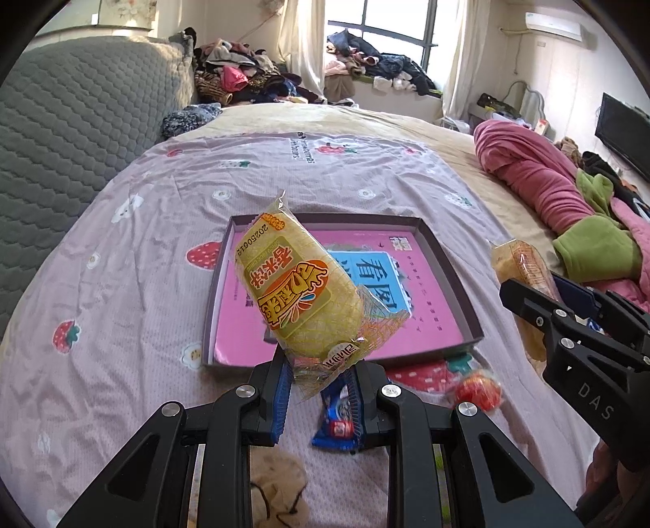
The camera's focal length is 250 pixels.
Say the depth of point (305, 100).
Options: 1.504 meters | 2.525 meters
1.504 meters
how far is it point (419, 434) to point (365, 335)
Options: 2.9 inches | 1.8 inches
1.8 inches
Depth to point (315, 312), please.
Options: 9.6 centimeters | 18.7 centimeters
9.6 centimeters
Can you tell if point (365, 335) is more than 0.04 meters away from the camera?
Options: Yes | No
Yes
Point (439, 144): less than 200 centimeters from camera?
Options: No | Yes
Yes
